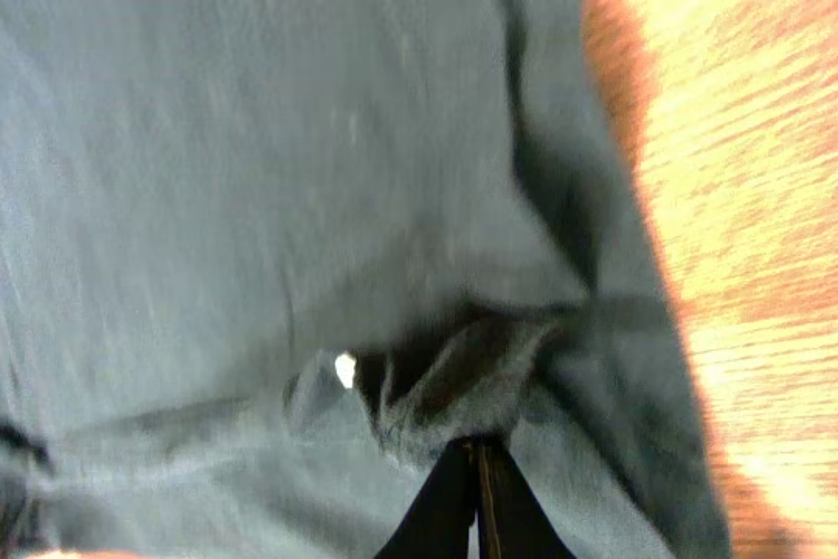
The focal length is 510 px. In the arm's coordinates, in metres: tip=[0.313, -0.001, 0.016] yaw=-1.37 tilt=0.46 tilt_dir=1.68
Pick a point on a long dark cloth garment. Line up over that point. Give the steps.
Long dark cloth garment: at (301, 180)
Going straight down, the gripper lands at: (530, 383)
Offset right in the image ≈ -0.068 m
Offset up in the image ≈ 0.041 m
Image right, in the arm's axes = (cos(yaw), sin(yaw)) = (cos(-1.37), sin(-1.37)) = (0.199, -0.980)
Image up, in the arm's axes = (-sin(yaw), cos(yaw)) = (0.980, 0.199)
Move = offset right × image right + offset up × image up = -0.068 × (0.199, -0.980) + 0.041 × (0.980, 0.199) = (0.027, 0.075) m
New position = tip + move = (0.313, -0.001) + (0.027, 0.075) = (0.340, 0.074) m
Distance to move = √(0.027² + 0.075²) = 0.080 m
Lined up already (within 0.02 m)? 0.080 ≥ 0.02, so no
